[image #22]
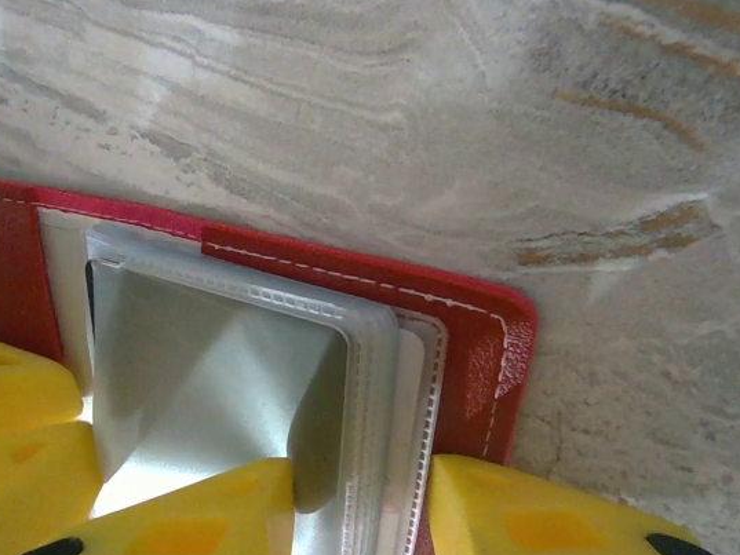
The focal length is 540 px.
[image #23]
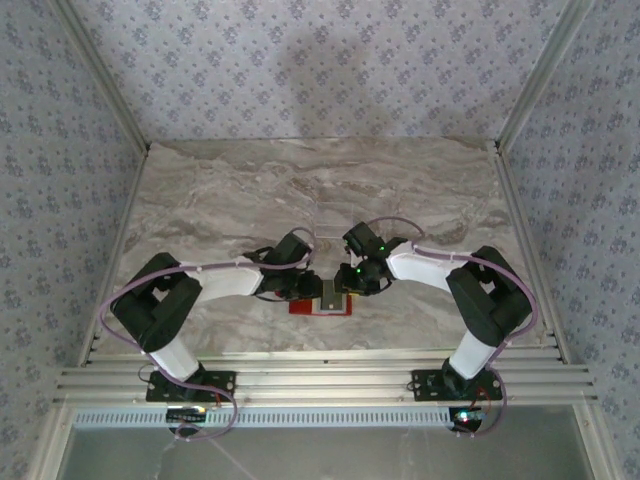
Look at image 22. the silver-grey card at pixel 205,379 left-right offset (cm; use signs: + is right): -2.8
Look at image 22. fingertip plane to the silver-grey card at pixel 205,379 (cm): 0.9
